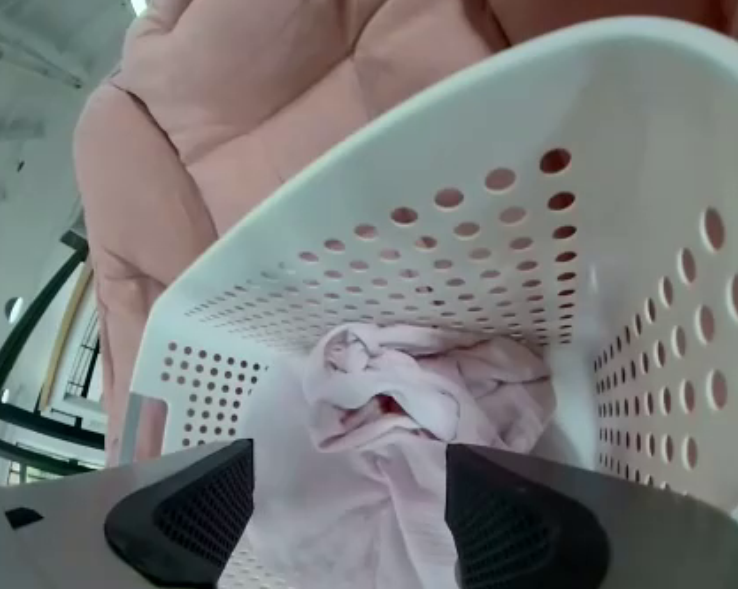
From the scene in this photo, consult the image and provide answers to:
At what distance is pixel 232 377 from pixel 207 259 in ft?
0.568

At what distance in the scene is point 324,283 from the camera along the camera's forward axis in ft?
0.382

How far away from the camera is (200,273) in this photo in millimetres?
134

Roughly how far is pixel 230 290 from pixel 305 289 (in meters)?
0.045

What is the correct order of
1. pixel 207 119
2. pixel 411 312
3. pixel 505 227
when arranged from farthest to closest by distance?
pixel 207 119
pixel 411 312
pixel 505 227

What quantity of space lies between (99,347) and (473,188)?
416 mm

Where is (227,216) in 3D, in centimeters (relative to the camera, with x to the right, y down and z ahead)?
(-15.6, -8.9, 26.9)

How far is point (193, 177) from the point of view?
266mm

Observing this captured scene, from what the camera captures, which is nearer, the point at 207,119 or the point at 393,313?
the point at 393,313

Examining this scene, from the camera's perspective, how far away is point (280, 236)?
112 millimetres

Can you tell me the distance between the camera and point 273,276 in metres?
0.117

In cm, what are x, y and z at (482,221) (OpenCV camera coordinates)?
(4.5, -2.9, 10.1)

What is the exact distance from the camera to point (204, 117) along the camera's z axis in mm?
214

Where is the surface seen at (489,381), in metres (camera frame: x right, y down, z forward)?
(0.075, 0.053, 0.155)

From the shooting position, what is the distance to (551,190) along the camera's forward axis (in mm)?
68

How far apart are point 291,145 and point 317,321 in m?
0.171

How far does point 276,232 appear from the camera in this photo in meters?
0.111

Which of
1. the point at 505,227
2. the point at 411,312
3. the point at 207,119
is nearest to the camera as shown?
the point at 505,227

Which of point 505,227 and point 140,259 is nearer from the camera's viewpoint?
point 505,227

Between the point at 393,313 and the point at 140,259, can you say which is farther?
the point at 140,259

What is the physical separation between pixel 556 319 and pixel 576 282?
3.7 cm

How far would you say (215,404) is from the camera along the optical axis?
0.231 meters

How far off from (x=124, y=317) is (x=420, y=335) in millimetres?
330
